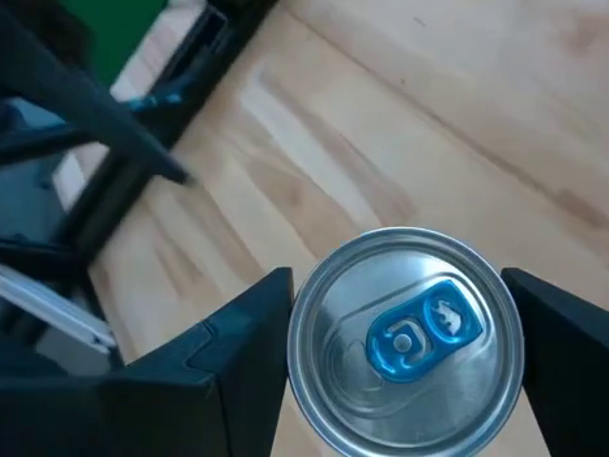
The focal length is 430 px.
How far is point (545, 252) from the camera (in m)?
0.259
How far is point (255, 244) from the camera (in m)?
0.379
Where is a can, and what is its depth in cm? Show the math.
Pixel: (407, 357)
Edge pixels: (288, 341), (522, 341)
Apparent size = 522 - 288 = 234 px
Physical size: about 4.9 cm
Distance from the camera = focal length * physical size / apparent size = 430 * 4.9 / 234 = 9.0 cm
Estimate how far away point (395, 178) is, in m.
0.323
